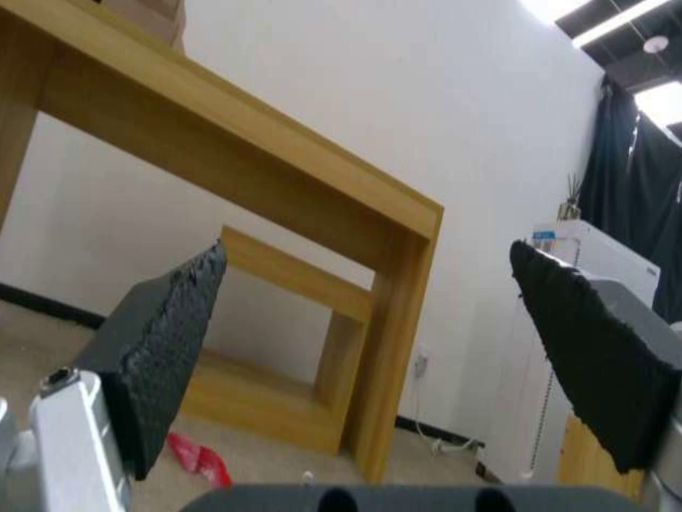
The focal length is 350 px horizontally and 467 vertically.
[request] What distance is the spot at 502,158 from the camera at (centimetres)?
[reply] 212.0 cm
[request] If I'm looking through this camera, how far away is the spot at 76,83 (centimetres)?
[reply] 113.2 cm
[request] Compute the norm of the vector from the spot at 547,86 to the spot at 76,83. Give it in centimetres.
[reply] 247.3 cm
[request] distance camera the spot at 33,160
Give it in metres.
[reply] 1.368 m
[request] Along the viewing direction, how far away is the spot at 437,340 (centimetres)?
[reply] 200.3 cm
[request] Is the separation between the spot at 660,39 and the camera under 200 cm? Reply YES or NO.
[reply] NO
